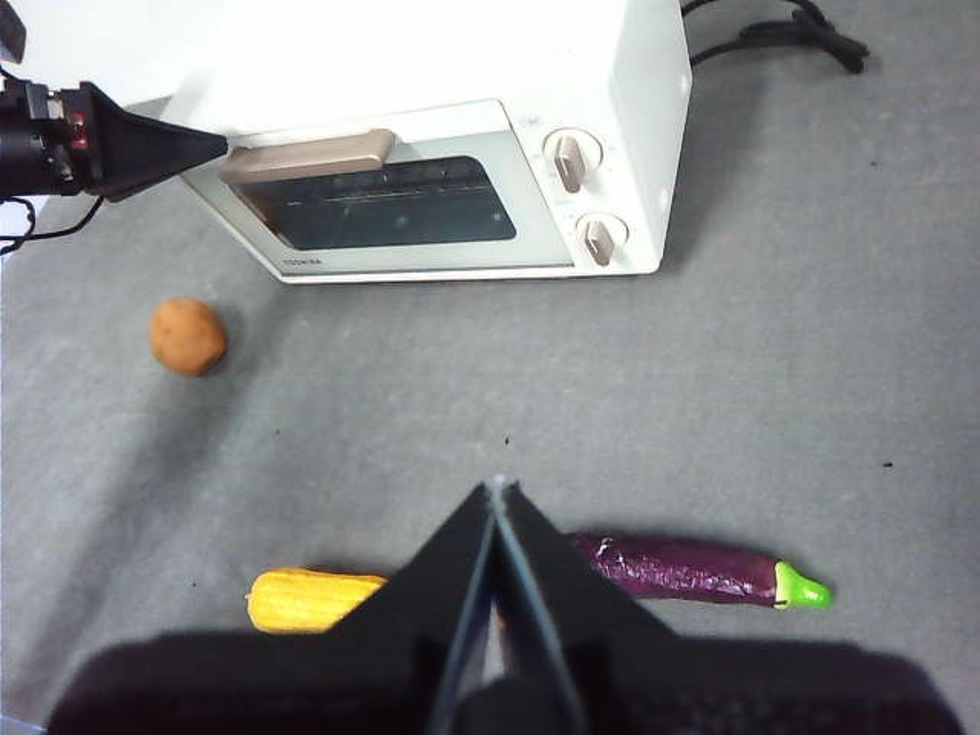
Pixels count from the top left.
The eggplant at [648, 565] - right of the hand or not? yes
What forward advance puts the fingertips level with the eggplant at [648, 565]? ~21.3 cm
